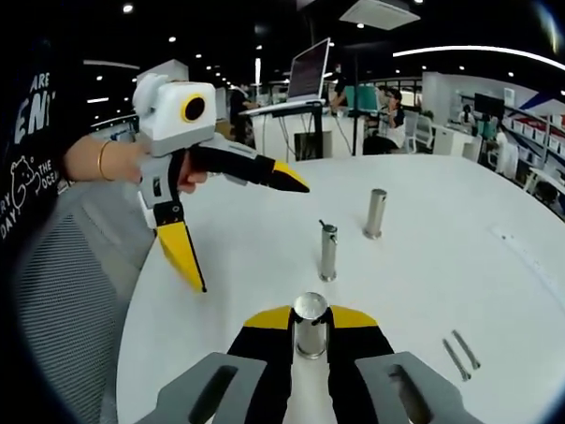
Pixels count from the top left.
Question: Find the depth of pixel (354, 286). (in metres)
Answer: 0.180 metres

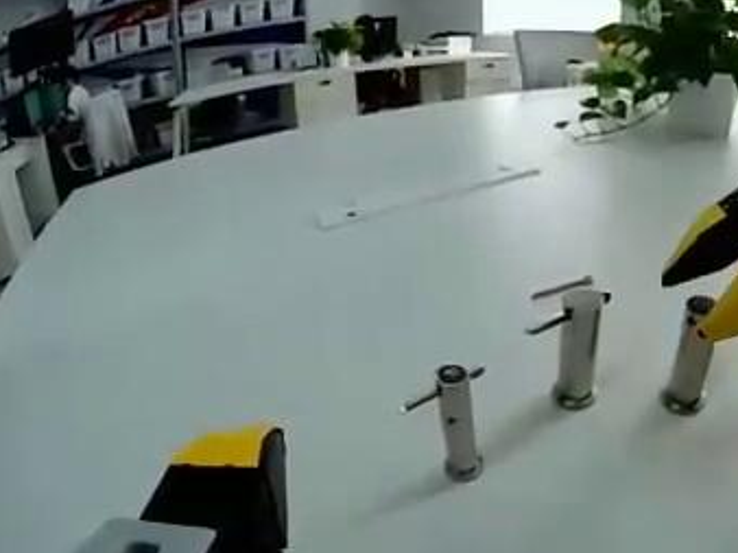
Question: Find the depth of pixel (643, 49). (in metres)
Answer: 0.651 metres

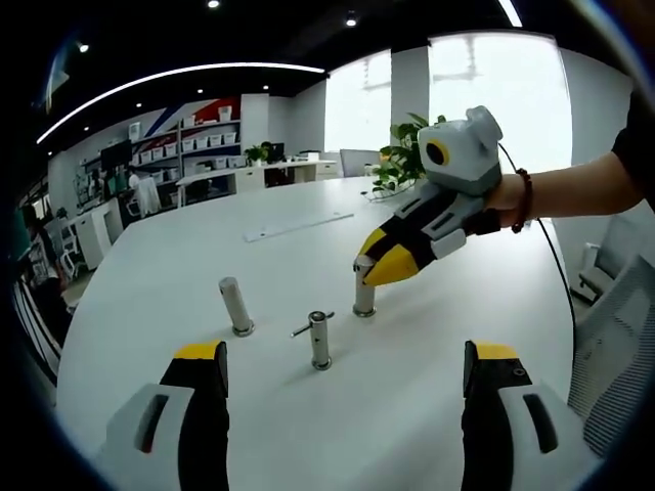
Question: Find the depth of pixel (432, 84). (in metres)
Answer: 2.011 metres

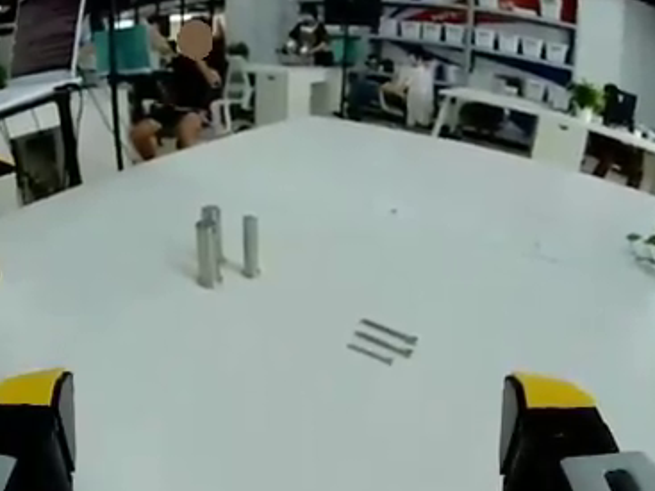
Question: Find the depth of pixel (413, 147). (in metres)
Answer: 0.907 metres

